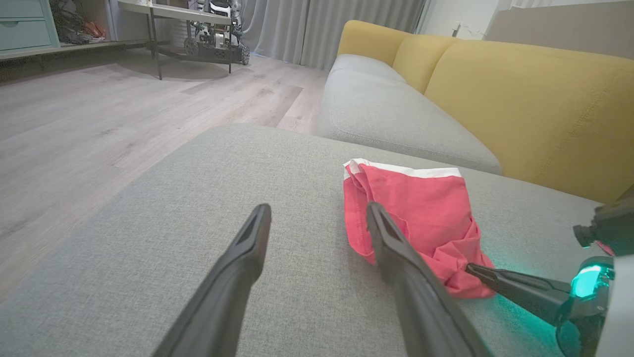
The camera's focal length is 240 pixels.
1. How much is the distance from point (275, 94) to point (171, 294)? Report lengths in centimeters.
Just about 202.6 cm.
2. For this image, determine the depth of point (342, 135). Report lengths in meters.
The camera is 0.681 m from point (342, 135).
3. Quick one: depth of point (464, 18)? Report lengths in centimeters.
189.4 cm.
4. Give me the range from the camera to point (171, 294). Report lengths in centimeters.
It's 19.4 cm away.
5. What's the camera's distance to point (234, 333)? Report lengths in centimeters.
Looks like 6.4 cm.
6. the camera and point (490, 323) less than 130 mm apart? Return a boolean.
false
